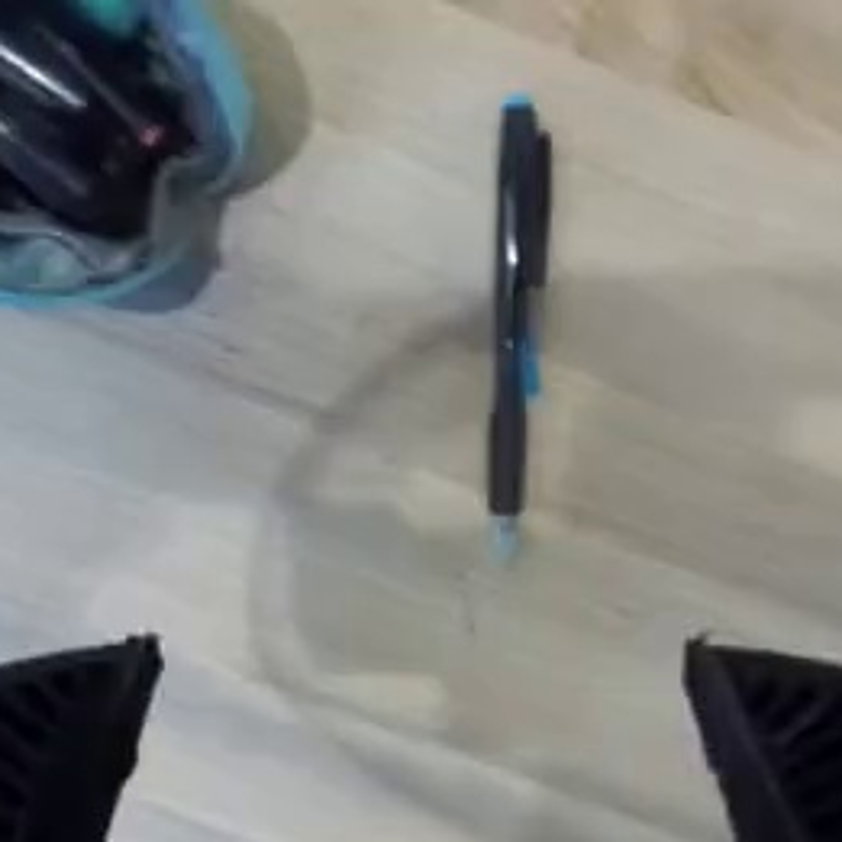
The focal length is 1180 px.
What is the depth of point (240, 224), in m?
0.38
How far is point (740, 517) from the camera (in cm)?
39.2
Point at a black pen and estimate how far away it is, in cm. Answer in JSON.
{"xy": [514, 298], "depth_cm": 37.6}
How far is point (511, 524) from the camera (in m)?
0.39
